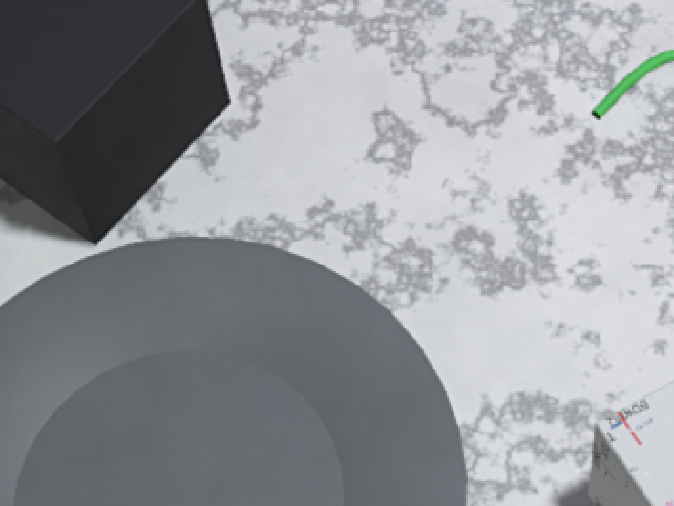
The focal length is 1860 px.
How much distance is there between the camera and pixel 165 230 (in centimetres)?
92.2

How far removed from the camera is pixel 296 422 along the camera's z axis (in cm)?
86.1

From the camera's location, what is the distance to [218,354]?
881 mm

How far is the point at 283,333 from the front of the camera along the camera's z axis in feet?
2.880

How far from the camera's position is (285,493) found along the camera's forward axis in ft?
2.770

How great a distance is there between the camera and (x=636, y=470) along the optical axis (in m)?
0.756

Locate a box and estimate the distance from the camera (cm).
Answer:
[50, 52], 86.0 cm

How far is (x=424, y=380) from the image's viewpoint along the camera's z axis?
2.802 ft
